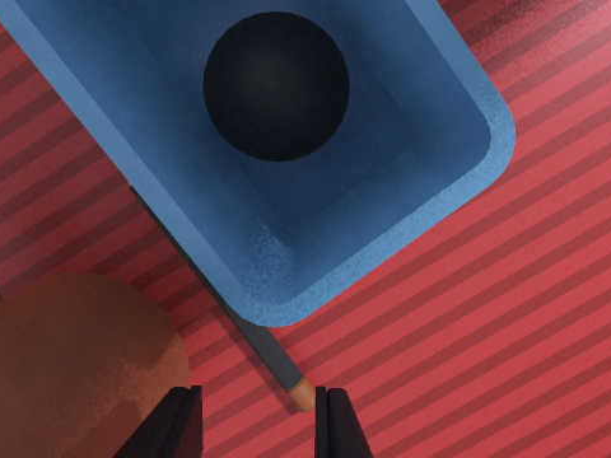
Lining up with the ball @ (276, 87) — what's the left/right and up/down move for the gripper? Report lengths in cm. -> 0.3 cm right, 6.8 cm up
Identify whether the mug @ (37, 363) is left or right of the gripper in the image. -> left
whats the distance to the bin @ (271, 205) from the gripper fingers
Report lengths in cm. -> approximately 7.9 cm
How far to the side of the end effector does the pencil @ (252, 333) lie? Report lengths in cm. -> 0.8 cm left
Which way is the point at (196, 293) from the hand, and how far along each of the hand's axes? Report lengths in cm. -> 2.7 cm left, 0.3 cm up, 7.5 cm forward
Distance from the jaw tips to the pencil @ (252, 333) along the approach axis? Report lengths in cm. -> approximately 6.7 cm
